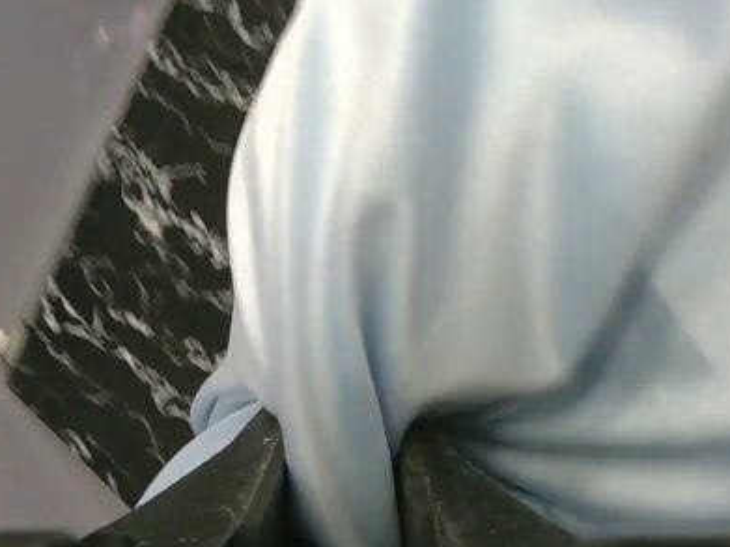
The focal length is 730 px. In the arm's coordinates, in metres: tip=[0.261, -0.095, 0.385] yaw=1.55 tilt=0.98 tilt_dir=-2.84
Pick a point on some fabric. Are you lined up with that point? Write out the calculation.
Fabric: at (598, 180)
Where the gripper would land if it went straight down: (600, 361)
Gap right in the image ≈ 0.049 m
Gap up in the image ≈ 0.045 m
Image right, in the arm's axes = (cos(yaw), sin(yaw)) = (cos(1.55), sin(1.55)) = (0.021, 1.000)
Image up, in the arm's axes = (-sin(yaw), cos(yaw)) = (-1.000, 0.021)
Move = gap right * image right + gap up * image up = 0.049 * (0.021, 1.000) + 0.045 * (-1.000, 0.021) = (-0.044, 0.050) m
New position = tip + move = (0.261, -0.095) + (-0.044, 0.050) = (0.217, -0.045) m
Length of the move = sqrt((-0.044)^2 + 0.050^2) = 0.067 m
Lined up (within 0.02 m)? 0.067 >= 0.02, so no
